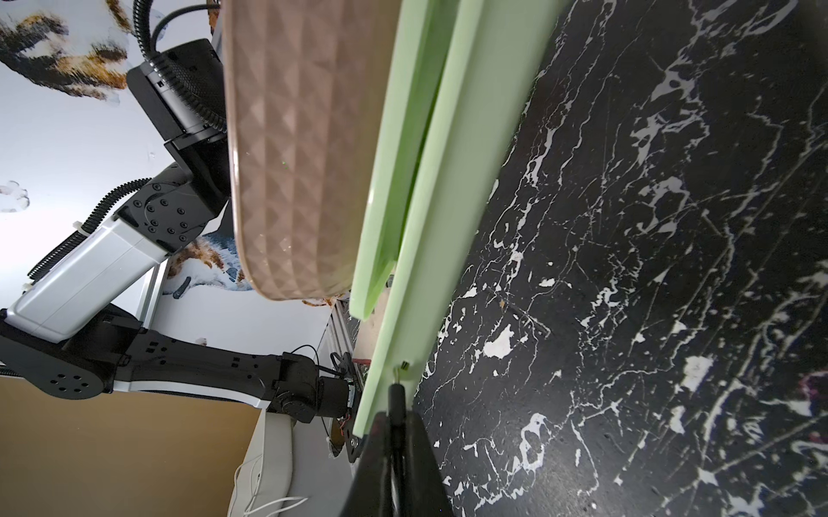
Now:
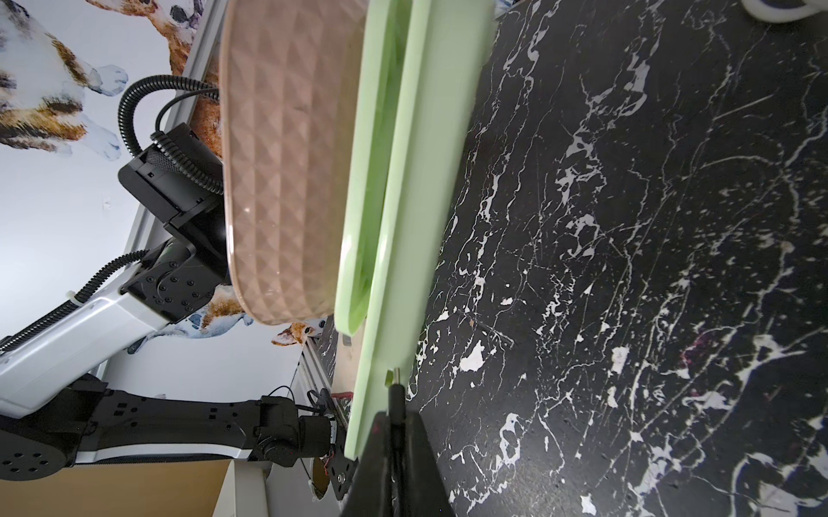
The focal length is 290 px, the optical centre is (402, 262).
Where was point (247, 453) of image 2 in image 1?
[266, 403]
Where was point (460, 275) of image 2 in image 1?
[494, 248]
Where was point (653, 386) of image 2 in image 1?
[744, 416]
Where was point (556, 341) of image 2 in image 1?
[606, 337]
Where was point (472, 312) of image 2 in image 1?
[504, 291]
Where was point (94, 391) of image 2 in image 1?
[130, 328]
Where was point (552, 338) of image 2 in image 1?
[601, 333]
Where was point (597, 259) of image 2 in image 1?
[679, 237]
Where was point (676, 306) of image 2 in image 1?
[803, 312]
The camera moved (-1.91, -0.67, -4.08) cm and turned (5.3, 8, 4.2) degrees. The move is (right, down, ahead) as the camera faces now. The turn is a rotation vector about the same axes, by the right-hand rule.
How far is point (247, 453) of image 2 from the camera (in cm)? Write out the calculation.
In image 1: (266, 403)
Lens distortion: small, but non-square pixels can throw off triangulation
Depth: about 42.3 cm
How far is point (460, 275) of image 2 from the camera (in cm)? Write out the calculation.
In image 1: (494, 248)
Lens distortion: small
With the camera's turn undone = (494, 248) rotated by (-5.3, -8, -4.2) degrees = (451, 270)
Parallax in x = 451 - 460 = -9 px, too small to triangulate
Depth: about 39.3 cm
